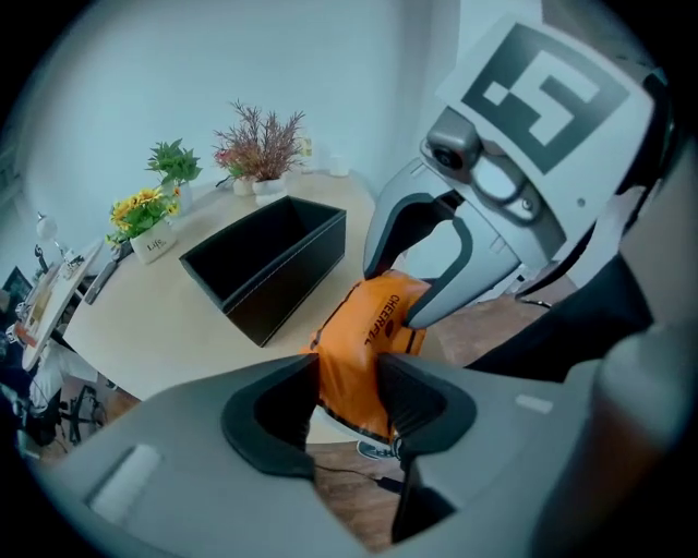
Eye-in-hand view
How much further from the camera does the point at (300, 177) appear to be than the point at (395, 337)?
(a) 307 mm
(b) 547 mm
b

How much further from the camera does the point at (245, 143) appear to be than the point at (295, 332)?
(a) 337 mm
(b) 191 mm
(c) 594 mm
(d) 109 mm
d

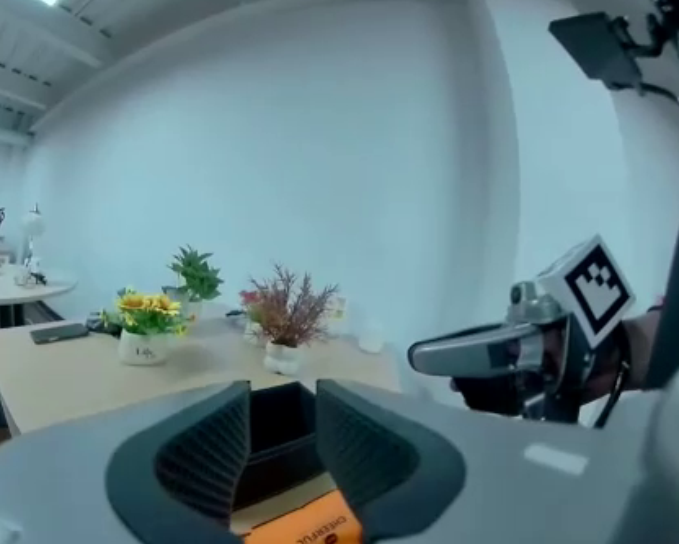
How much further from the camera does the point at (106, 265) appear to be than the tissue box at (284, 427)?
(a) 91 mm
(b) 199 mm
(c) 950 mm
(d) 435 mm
c

